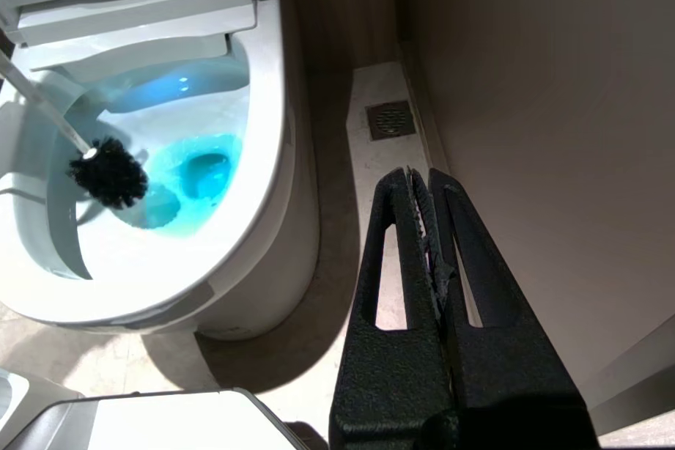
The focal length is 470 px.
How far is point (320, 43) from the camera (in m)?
1.11
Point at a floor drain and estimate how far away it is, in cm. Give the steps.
Pixel: (389, 116)
Edges: (369, 123), (411, 116)
Apparent span = √((411 - 369)² + (123 - 116)²) = 43 px
True span ≈ 9.8 cm
Distance from the camera = focal length · true span / apparent span = 470 · 9.8 / 43 = 107.1 cm
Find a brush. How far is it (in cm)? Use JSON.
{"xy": [105, 171], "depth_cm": 66.1}
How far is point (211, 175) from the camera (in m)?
0.80
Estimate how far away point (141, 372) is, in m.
0.82
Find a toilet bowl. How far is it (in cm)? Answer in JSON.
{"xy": [144, 31], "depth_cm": 64.2}
